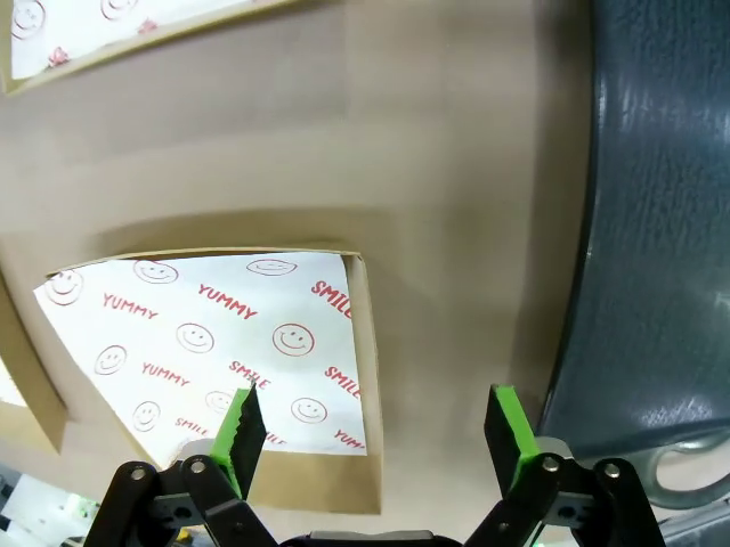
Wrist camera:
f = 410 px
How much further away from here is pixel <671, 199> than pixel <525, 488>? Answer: About 3.7cm
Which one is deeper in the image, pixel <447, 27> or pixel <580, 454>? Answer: Pixel <580, 454>
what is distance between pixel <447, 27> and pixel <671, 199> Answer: About 10.2cm
